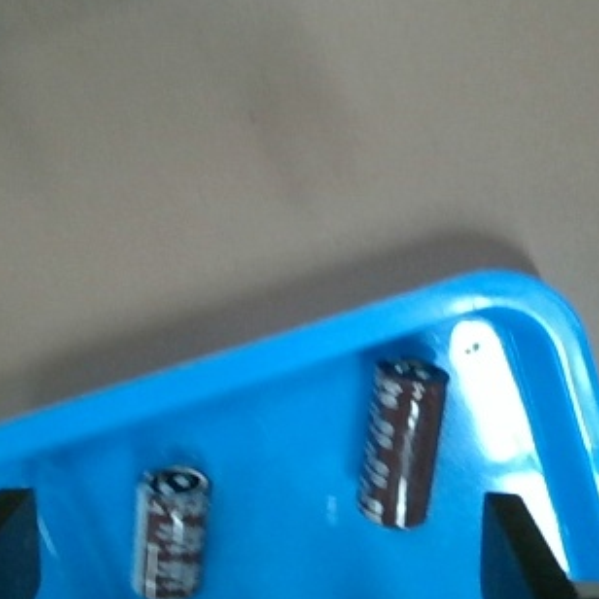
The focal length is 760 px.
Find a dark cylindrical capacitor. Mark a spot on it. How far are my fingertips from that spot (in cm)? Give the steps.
Where the fingertips would meet: pixel (260, 532), depth ≈ 16.4 cm
Dark cylindrical capacitor: pixel (407, 405), depth ≈ 28.4 cm
Forward = object depth − fingertip depth = 28.4 − 16.4 = 12.0 cm
Right of the fingertips ≈ 4.8 cm
Down from the fingertips ≈ -0.3 cm
Total distance = √(forward² + right² + down²) = √(12.0² + 4.8² + (-0.3)²) = 12.9 cm
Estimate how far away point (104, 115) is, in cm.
29.9
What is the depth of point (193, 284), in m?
0.309
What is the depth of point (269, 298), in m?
0.309
